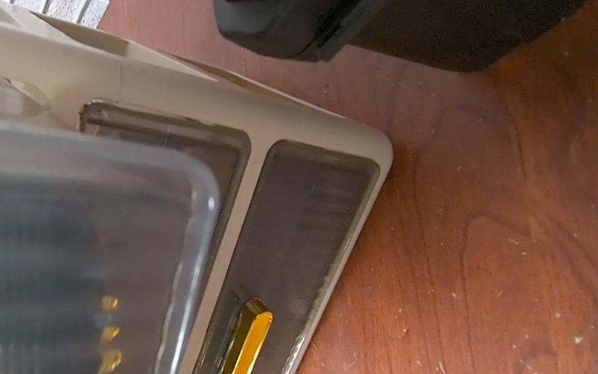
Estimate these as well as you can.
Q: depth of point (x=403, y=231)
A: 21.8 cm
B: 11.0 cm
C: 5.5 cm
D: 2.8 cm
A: A
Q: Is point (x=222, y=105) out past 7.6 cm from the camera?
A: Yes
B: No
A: A
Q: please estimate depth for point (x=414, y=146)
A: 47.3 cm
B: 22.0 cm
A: B
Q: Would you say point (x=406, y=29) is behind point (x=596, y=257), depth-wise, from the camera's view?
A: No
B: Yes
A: A
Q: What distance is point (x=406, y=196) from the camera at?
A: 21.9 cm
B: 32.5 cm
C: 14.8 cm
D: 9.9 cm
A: A
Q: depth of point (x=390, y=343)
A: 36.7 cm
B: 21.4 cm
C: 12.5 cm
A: B
